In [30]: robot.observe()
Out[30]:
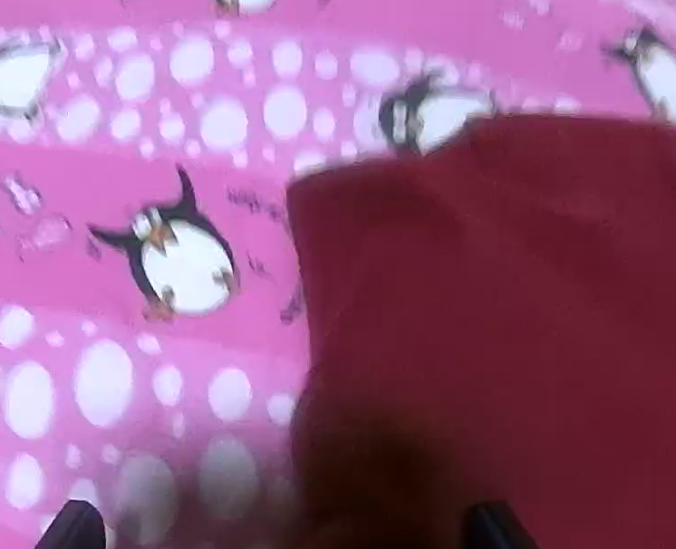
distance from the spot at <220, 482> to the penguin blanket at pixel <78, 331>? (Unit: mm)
65 mm.
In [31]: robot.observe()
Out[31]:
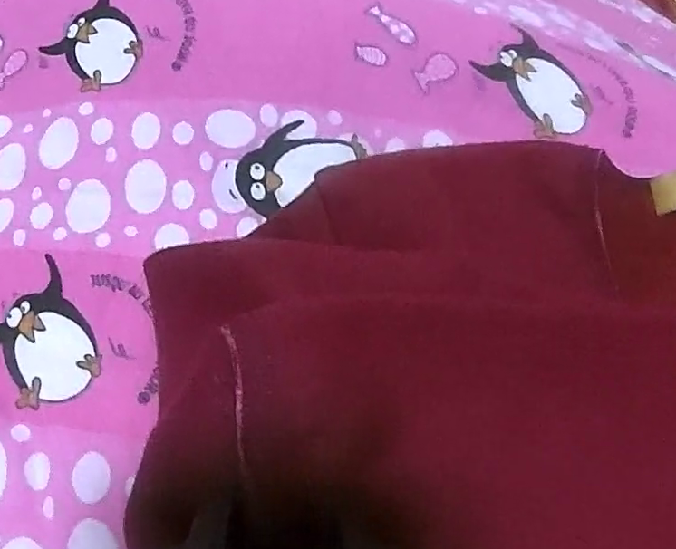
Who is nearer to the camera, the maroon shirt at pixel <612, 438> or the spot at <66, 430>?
The maroon shirt at pixel <612, 438>.
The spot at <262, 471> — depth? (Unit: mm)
114 mm.
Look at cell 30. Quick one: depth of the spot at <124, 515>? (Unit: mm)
131 mm.
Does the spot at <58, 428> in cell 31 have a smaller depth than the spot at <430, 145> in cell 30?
Yes.
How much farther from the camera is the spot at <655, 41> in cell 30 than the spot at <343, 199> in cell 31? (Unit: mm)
33 mm.
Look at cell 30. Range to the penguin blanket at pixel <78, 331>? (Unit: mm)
158 mm.
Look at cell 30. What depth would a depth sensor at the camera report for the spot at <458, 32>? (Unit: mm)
215 mm.
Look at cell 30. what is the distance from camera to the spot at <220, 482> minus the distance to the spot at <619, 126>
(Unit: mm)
-61 mm.
